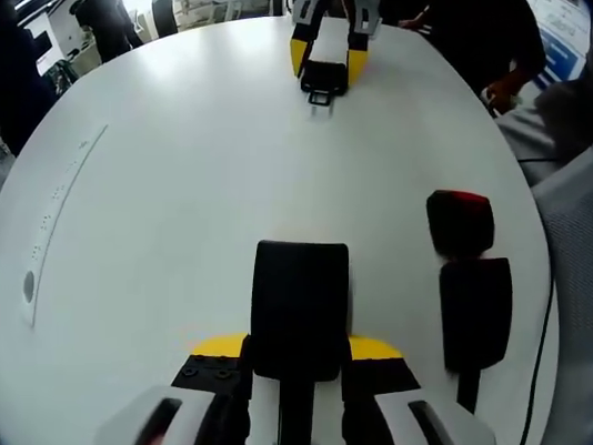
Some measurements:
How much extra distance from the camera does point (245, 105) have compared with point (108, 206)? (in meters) 0.050 m.
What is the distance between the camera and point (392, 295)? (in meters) 0.141 m.
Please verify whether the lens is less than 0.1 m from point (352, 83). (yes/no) No.
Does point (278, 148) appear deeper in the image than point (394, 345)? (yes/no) Yes.
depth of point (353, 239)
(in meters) 0.159 m.
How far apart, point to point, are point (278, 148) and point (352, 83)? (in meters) 0.143 m.
